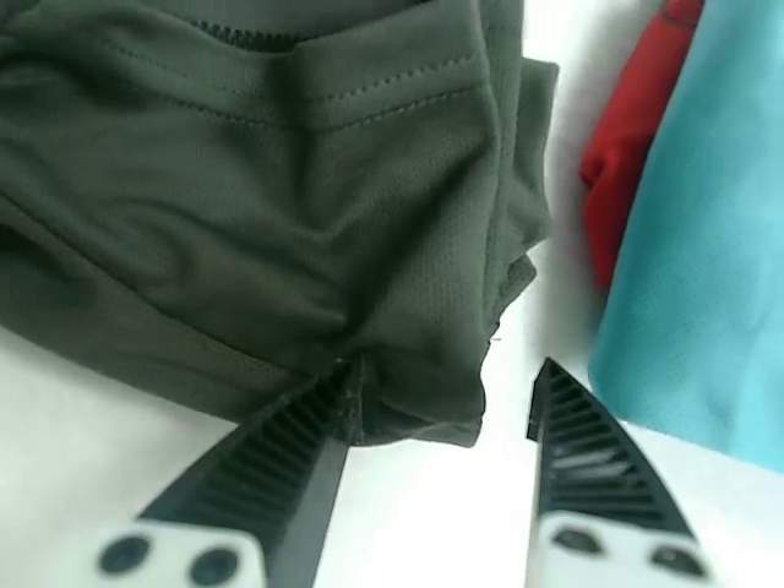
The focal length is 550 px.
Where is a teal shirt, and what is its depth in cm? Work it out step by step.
Position in the image: (711, 245)
Opposite edges: (686, 59), (686, 439)
Size in pixels = 439 - 59 = 380 px
Physical size: about 9.4 cm
Distance from the camera = focal length * physical size / size in pixels = 550 * 9.4 / 380 = 13.6 cm
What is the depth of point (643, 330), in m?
0.13
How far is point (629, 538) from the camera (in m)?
0.07
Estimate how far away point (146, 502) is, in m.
0.13
